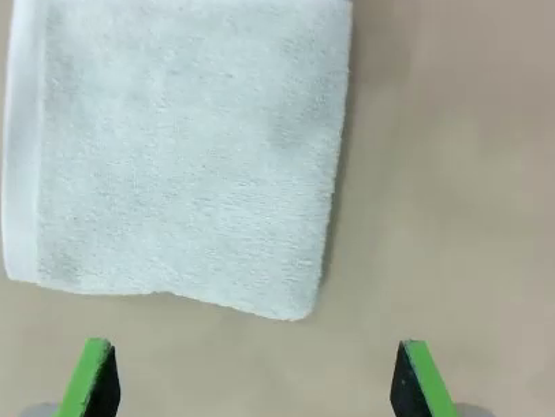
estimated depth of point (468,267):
24.2 cm
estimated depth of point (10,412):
39.6 cm
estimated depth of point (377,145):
23.0 cm
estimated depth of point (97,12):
21.9 cm
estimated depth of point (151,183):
23.8 cm
